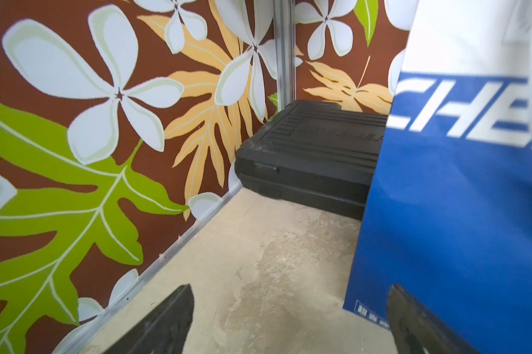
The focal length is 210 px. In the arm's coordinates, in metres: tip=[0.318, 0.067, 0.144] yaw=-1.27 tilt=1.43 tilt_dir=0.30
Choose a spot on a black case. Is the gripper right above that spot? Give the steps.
Black case: pixel (310, 154)
Going straight down, the gripper lands: below the image
Offset right in the image ≈ 0.028 m
Offset up in the image ≈ 0.222 m
Image right, in the arm's axes = (cos(yaw), sin(yaw)) = (cos(-1.27), sin(-1.27)) = (0.296, -0.955)
Image up, in the arm's axes = (-sin(yaw), cos(yaw)) = (0.955, 0.296)
Move = offset right * image right + offset up * image up = 0.028 * (0.296, -0.955) + 0.222 * (0.955, 0.296) = (0.220, 0.039) m
New position = tip + move = (0.318, 0.067) + (0.220, 0.039) = (0.538, 0.106) m
Distance to move = sqrt(0.220^2 + 0.039^2) = 0.223 m
Lined up (within 0.02 m)? 0.223 >= 0.02, so no
